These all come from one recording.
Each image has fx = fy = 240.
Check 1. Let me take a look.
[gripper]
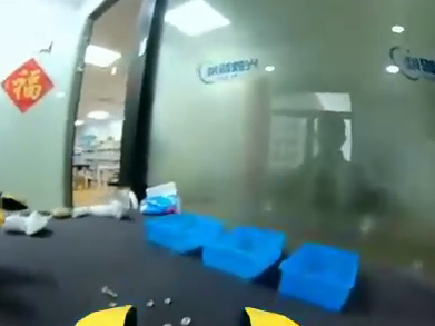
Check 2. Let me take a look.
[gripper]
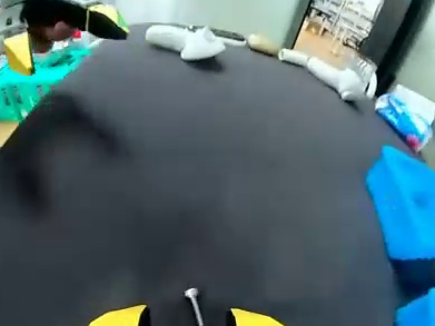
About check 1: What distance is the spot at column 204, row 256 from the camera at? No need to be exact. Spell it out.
Forty-two centimetres
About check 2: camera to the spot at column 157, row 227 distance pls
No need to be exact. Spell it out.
Fifteen centimetres
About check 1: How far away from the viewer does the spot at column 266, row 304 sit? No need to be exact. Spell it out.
Twenty-nine centimetres
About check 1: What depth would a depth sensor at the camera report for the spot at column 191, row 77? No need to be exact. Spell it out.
Eighty-seven centimetres
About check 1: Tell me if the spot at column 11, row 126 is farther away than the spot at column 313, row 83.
Yes
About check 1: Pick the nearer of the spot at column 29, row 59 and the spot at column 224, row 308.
The spot at column 224, row 308
